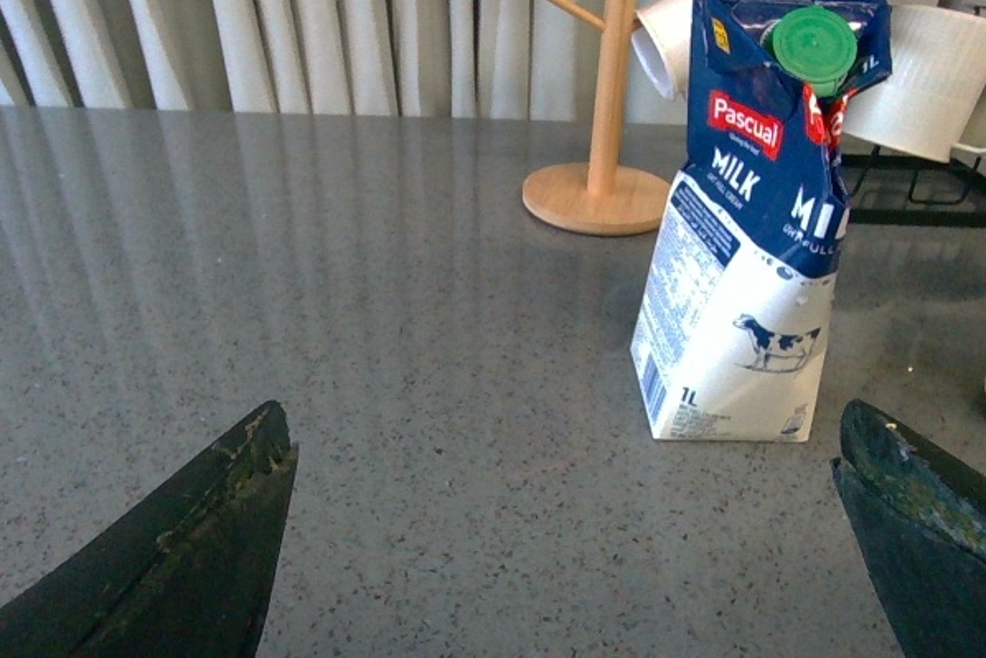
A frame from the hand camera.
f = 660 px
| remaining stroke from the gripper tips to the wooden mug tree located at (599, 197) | 16.0 inches. |
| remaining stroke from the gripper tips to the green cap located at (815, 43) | 6.4 inches. |
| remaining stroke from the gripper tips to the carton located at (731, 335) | 5.4 inches. |
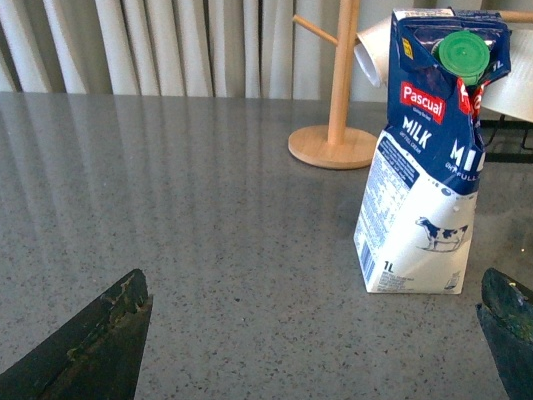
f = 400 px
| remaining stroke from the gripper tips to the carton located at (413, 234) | 5.5 inches. |
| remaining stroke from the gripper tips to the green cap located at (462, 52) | 6.4 inches. |
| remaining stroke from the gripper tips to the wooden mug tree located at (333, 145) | 16.1 inches. |
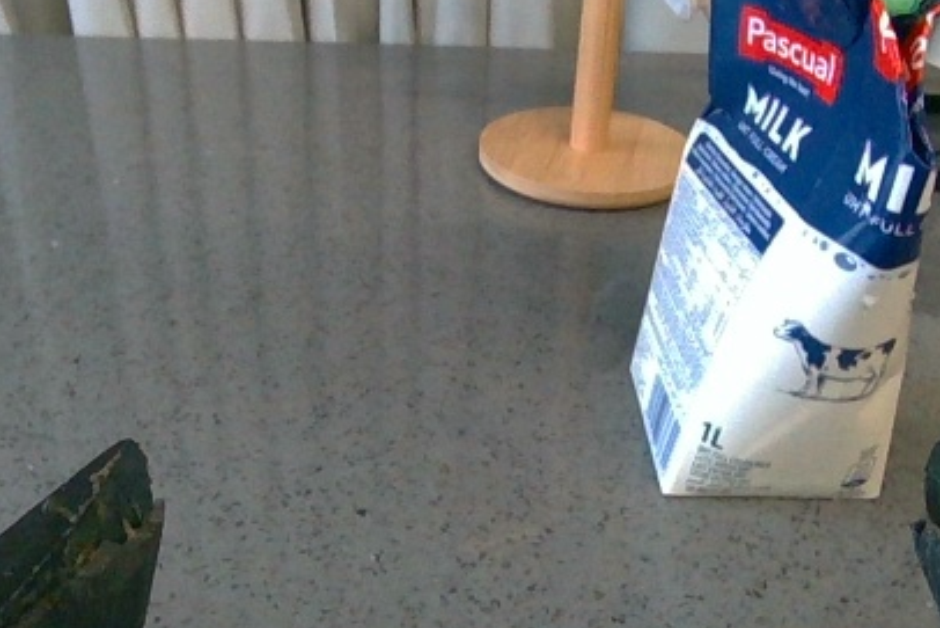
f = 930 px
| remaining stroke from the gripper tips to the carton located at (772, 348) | 5.4 inches. |
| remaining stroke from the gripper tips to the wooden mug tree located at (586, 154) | 16.1 inches. |
